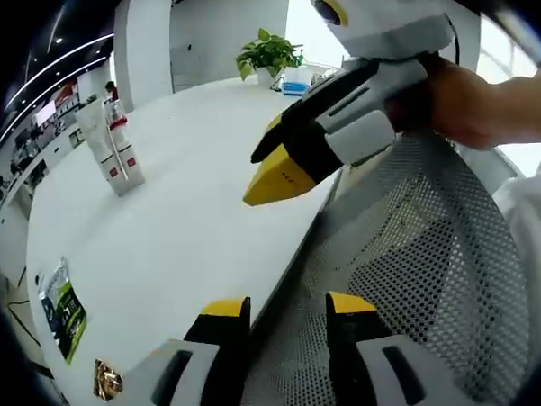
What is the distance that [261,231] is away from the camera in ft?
0.76

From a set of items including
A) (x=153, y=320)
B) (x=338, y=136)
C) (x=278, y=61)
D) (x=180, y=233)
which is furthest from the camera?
(x=278, y=61)

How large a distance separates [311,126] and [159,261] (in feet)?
0.71

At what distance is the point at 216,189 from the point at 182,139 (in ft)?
0.81

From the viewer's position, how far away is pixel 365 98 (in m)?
0.07

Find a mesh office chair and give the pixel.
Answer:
(420, 271)

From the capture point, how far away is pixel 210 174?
316 mm

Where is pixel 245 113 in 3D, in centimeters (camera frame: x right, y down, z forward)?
(-8.3, -28.2, 55.3)

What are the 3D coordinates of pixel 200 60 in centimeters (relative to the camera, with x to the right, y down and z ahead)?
(-114.4, -221.9, 221.2)

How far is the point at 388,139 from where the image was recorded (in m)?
0.07

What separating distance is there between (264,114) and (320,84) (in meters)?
0.46

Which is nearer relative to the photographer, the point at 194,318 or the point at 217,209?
the point at 194,318

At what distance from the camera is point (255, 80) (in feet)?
3.86

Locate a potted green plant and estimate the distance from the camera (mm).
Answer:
[269,54], 778 mm

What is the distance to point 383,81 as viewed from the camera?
6.2cm

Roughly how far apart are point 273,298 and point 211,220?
4.97 inches

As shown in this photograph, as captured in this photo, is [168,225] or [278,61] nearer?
[168,225]

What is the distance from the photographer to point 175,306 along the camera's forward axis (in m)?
0.16

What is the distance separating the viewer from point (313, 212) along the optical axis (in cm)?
25.6
